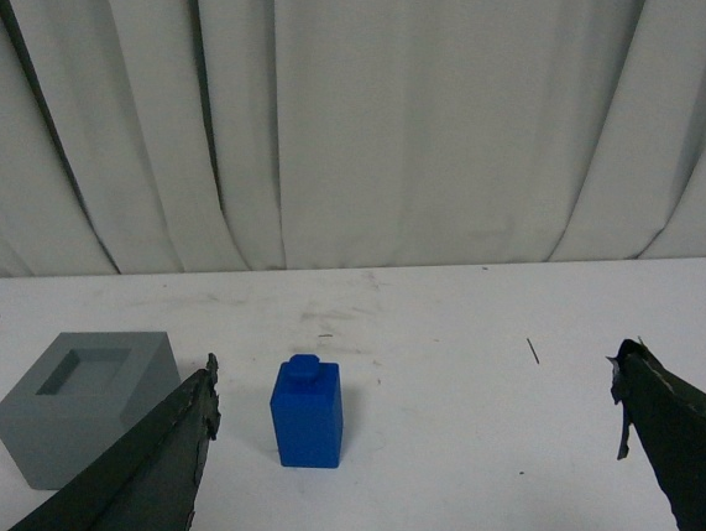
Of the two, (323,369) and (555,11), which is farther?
(555,11)

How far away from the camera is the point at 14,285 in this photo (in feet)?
2.05

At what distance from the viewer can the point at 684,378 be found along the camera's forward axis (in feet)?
1.49

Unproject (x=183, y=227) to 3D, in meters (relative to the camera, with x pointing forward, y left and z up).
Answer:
(0.577, 0.198, 0.045)

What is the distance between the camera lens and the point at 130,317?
56.1 centimetres

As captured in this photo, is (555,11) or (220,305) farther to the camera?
(220,305)

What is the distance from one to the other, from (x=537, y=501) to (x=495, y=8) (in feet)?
1.35

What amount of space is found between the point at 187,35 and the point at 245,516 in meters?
0.41

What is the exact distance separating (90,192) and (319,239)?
0.26 meters

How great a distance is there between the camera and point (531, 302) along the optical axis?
0.56 m

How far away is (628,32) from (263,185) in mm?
397

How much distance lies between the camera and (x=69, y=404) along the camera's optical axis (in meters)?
0.34

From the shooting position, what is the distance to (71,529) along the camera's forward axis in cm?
6.2

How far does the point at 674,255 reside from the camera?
2.060ft

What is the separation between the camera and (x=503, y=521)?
0.34 metres

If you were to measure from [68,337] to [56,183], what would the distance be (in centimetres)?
22.7

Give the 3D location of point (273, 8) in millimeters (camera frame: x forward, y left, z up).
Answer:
(444, 72, 234)

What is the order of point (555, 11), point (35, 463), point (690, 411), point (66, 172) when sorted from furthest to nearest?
point (66, 172)
point (555, 11)
point (35, 463)
point (690, 411)

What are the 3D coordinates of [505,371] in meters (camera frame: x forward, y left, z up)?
(0.469, -0.145, -0.101)

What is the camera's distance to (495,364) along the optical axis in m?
0.48

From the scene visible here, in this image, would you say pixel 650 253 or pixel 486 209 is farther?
pixel 650 253

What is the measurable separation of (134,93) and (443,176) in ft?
1.07

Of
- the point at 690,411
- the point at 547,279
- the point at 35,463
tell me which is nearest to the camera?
the point at 690,411
